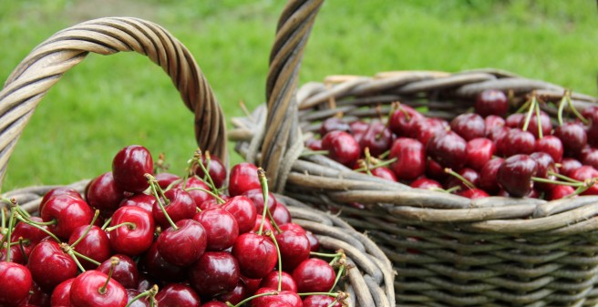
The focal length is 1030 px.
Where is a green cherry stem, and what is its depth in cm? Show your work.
Pixel: (87, 230)
Edge pixels: (73, 247), (98, 210)
Span in the image = √((98 − 73)² + (247 − 210)²) = 45 px
Physical span ≈ 2.2 cm
Depth = focal length × physical span / span in the image = 1030 × 2.2 / 45 = 50.4 cm
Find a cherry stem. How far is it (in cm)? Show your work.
Pixel: (265, 197)
Edge pixels: (261, 234), (262, 168)
Span in the image = √((262 − 261)² + (234 − 168)²) = 66 px
Physical span ≈ 3.6 cm
Depth = focal length × physical span / span in the image = 1030 × 3.6 / 66 = 56.2 cm
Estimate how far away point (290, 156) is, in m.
0.676
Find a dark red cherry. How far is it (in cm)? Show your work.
Pixel: (214, 273)
Edge pixels: (190, 282), (238, 264)
Span in the image = √((238 − 190)² + (282 − 264)²) = 51 px
Physical span ≈ 2.6 cm
Depth = focal length × physical span / span in the image = 1030 × 2.6 / 51 = 52.5 cm
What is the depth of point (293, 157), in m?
0.675
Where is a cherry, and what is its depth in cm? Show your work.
Pixel: (67, 214)
Edge pixels: (41, 216), (93, 212)
Span in the image = √((93 − 41)² + (216 − 212)²) = 52 px
Physical span ≈ 2.8 cm
Depth = focal length × physical span / span in the image = 1030 × 2.8 / 52 = 55.5 cm
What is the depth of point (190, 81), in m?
0.627
